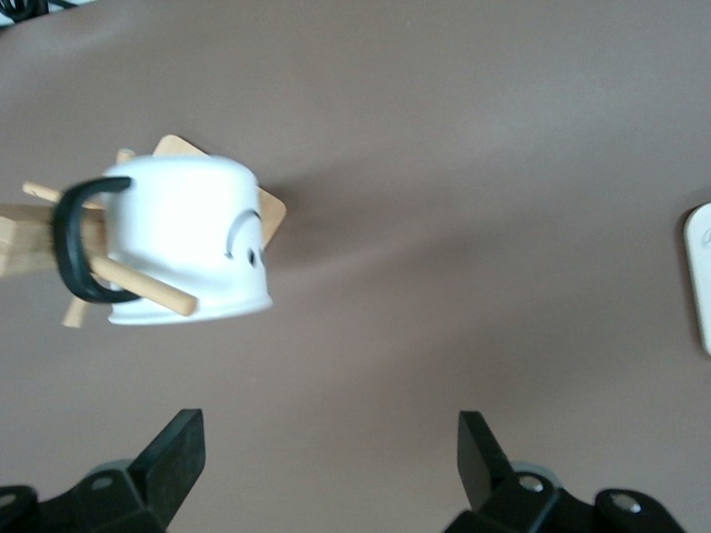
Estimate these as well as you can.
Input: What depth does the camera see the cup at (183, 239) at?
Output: Approximately 227 millimeters
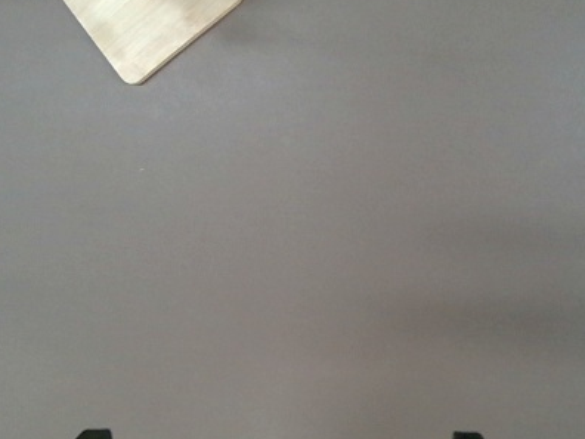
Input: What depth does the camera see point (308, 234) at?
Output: Approximately 641 millimeters
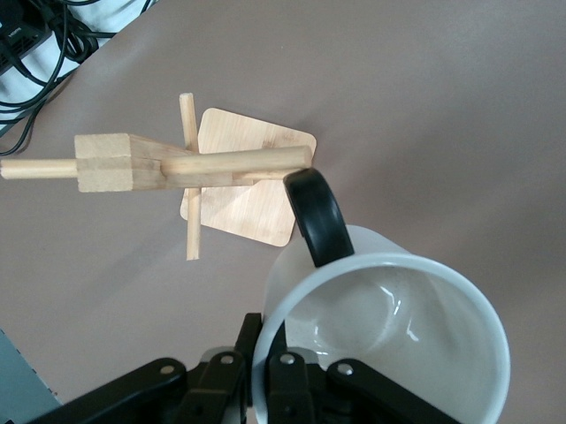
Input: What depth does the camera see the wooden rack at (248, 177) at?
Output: Approximately 197 millimeters
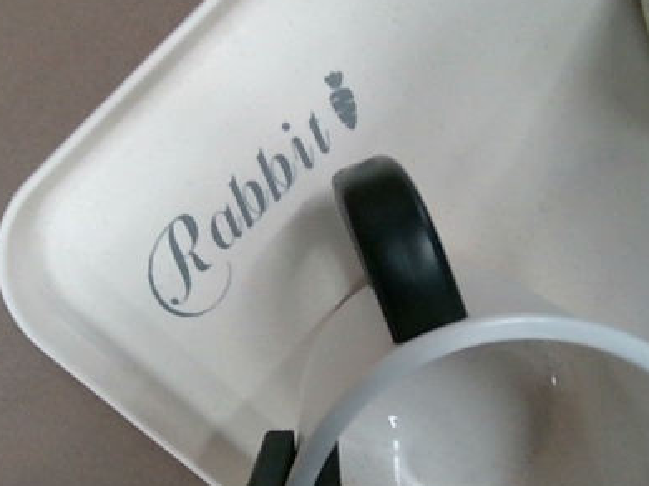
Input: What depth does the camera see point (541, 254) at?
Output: Approximately 207 millimeters
